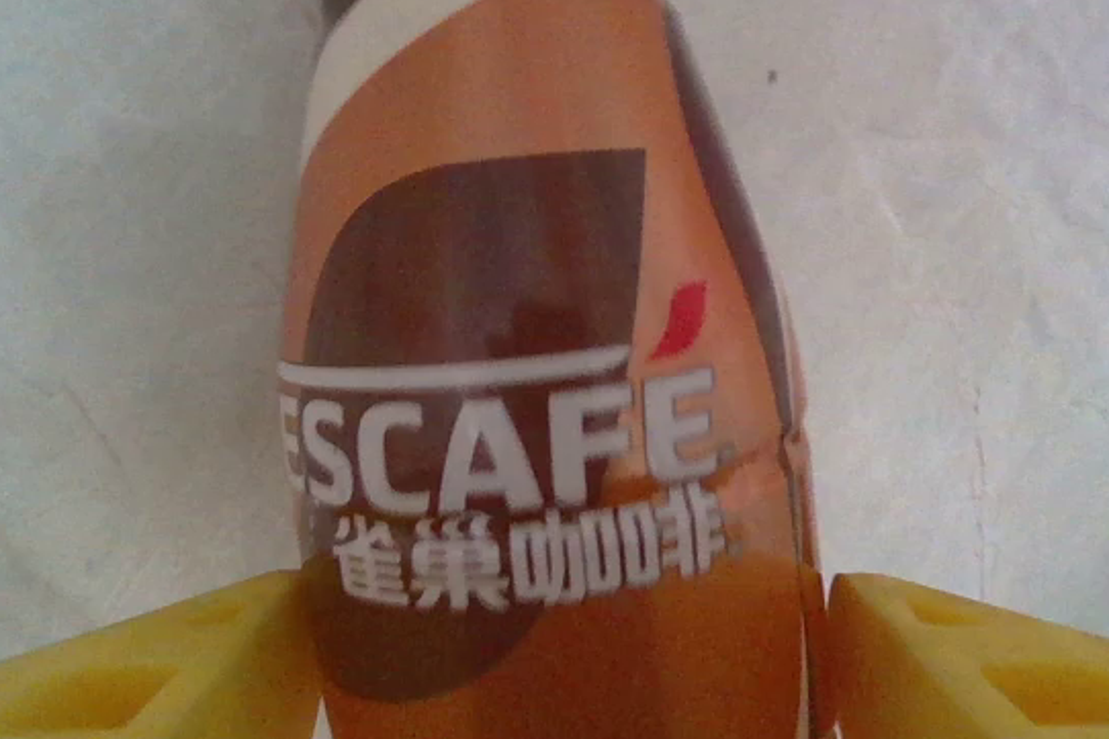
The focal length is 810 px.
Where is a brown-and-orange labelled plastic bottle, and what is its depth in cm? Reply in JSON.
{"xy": [541, 387], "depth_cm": 6.5}
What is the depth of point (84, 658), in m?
0.070
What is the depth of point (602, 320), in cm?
6.6
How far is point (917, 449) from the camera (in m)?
0.165
